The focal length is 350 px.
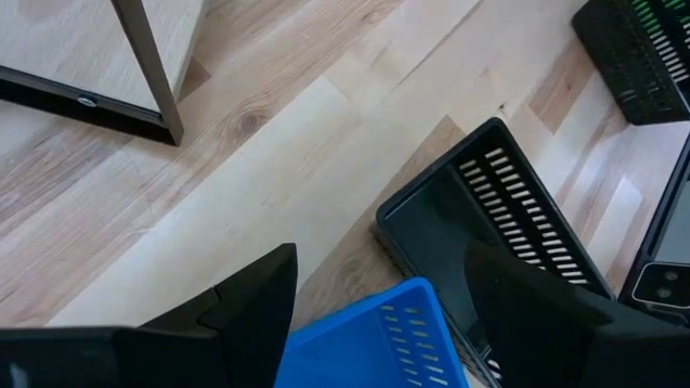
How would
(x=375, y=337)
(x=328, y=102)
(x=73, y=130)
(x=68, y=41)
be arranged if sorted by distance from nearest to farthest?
1. (x=68, y=41)
2. (x=73, y=130)
3. (x=375, y=337)
4. (x=328, y=102)

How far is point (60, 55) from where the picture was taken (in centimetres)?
15.9

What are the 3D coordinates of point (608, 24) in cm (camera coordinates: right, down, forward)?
(24.7, -15.9, 32.5)

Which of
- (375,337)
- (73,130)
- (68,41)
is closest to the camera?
(68,41)

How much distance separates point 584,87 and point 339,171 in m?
0.28

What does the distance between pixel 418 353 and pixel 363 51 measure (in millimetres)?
213

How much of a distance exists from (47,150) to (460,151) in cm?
23.3

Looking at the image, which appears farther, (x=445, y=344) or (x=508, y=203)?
(x=508, y=203)

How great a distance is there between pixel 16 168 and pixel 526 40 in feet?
1.29

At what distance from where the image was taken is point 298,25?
0.25m

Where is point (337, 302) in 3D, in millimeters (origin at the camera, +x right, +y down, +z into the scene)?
(-5, 70, 225)

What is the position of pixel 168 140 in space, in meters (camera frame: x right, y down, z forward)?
(-0.102, -0.031, 0.204)

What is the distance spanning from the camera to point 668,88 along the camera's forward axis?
31.1cm

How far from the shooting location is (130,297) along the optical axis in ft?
0.62

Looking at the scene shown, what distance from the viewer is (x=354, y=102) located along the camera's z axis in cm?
25.5

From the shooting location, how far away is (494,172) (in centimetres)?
24.7

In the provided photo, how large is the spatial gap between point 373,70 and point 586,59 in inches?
9.72

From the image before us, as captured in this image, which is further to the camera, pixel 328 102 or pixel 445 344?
pixel 328 102

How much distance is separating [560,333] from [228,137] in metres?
0.20

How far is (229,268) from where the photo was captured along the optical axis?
8.15 inches

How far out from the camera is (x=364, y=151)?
9.86 inches

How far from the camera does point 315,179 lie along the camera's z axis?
23.5 centimetres

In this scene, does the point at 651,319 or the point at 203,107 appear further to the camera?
the point at 203,107
